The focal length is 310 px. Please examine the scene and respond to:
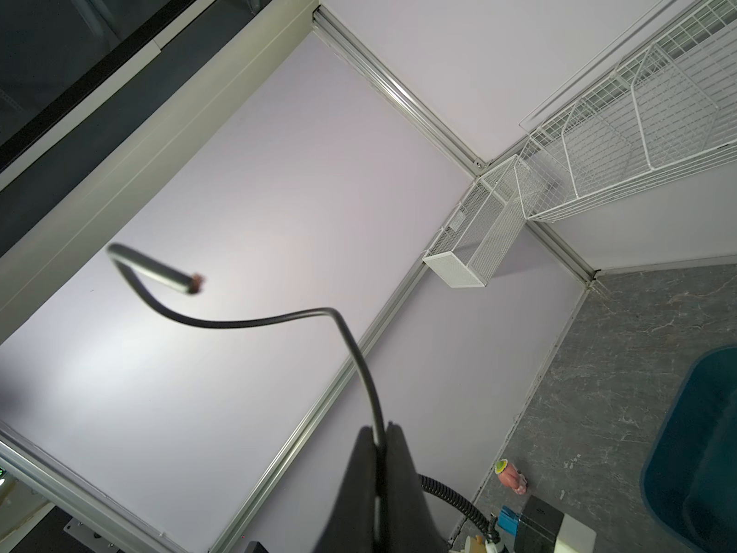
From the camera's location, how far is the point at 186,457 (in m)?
0.65

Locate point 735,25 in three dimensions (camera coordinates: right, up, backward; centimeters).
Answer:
(43.3, 27.7, -33.9)

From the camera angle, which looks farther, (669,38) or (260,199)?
(260,199)

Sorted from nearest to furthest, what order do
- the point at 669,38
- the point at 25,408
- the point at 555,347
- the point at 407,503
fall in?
the point at 407,503 → the point at 669,38 → the point at 25,408 → the point at 555,347

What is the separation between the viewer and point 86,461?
61.6cm

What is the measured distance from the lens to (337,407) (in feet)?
2.30

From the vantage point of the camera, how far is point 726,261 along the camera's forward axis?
0.53 m

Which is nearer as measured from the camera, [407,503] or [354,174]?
[407,503]

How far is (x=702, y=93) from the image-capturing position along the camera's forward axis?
0.40 m

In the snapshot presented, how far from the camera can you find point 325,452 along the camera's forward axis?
689 mm

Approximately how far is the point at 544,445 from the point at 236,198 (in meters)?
0.81

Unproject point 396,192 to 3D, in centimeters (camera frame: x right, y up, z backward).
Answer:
(7.3, 19.9, -77.1)

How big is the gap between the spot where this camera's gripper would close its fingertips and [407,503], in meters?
0.03

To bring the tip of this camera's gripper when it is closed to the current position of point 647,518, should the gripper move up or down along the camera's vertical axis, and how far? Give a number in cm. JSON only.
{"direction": "down", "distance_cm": 26.5}

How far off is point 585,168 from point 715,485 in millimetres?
501

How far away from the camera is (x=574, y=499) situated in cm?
51.4

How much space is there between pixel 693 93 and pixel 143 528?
1135 millimetres

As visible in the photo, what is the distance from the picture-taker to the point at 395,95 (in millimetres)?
773

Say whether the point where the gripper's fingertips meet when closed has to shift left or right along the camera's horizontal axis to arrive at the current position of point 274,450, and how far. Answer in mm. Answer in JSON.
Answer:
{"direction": "left", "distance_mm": 200}

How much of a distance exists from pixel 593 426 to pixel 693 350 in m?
0.20

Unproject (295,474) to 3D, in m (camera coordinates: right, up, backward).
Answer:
(-0.154, -0.391, -0.675)

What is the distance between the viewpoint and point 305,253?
72.0 cm

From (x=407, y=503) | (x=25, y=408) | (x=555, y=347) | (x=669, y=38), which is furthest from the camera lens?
(x=555, y=347)

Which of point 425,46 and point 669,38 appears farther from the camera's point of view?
point 425,46

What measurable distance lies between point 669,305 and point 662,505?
35.6 cm

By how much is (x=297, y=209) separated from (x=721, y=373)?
0.77 meters

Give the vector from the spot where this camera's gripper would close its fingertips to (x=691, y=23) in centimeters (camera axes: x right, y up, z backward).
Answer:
(38.8, 33.4, -25.5)
